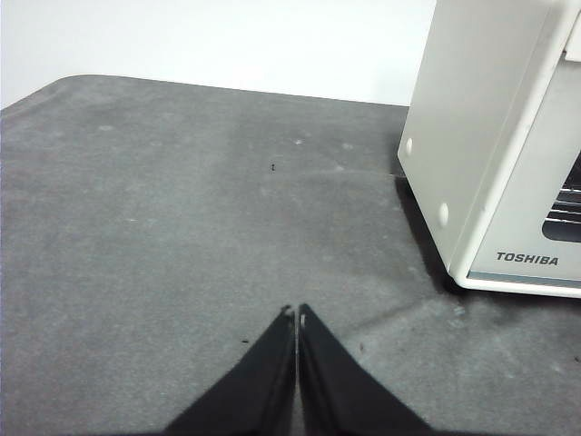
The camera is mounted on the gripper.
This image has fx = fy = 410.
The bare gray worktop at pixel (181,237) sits 33.8 centimetres from the camera.
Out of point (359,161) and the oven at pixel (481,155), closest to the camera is the oven at pixel (481,155).
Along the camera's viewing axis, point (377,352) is 26.0 centimetres out.
